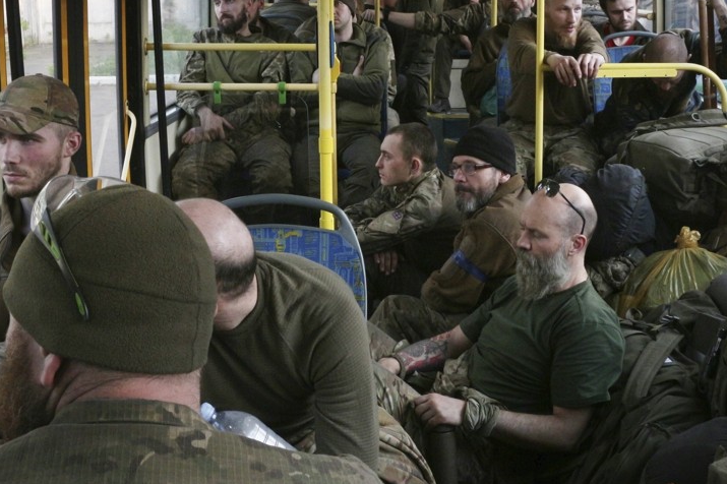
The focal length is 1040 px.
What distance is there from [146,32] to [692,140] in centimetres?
279

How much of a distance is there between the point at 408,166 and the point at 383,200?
0.25 m

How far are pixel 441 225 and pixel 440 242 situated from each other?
119mm

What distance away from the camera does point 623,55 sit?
6.53 m

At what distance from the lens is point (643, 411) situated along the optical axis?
10.2 feet

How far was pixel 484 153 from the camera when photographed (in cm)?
438

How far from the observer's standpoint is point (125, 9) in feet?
16.7

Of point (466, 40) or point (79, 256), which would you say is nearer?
point (79, 256)

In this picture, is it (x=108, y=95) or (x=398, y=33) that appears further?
(x=398, y=33)

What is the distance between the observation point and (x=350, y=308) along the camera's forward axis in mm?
2238

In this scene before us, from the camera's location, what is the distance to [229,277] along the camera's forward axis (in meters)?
2.11

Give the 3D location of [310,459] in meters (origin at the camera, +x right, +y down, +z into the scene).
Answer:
(-0.06, 0.26, 1.25)

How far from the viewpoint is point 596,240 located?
177 inches

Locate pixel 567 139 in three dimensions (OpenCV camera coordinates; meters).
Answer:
(1.13, -0.56, 5.68)

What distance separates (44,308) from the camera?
121cm

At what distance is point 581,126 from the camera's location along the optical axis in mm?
5805

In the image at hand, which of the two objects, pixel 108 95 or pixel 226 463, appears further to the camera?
pixel 108 95

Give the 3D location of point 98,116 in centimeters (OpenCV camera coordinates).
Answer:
(-119, -57, 472)

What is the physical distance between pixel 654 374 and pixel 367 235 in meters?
1.67

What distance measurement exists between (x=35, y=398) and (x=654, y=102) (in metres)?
4.90

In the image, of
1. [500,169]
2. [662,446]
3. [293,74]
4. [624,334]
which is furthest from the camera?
[293,74]

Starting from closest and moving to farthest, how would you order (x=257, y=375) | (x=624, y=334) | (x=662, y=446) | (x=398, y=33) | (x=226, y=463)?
(x=226, y=463)
(x=257, y=375)
(x=662, y=446)
(x=624, y=334)
(x=398, y=33)

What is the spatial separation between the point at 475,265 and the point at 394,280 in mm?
923
